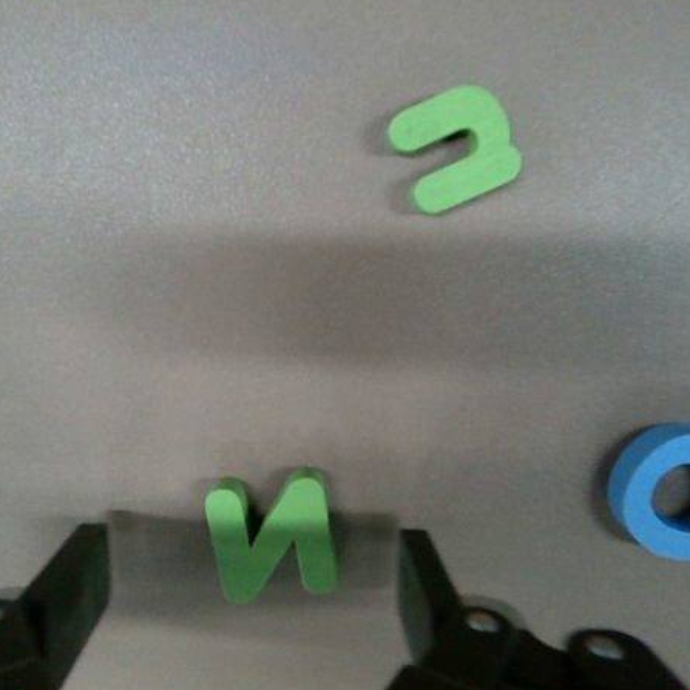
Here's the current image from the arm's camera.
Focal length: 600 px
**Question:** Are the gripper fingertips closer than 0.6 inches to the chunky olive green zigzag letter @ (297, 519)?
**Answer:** no

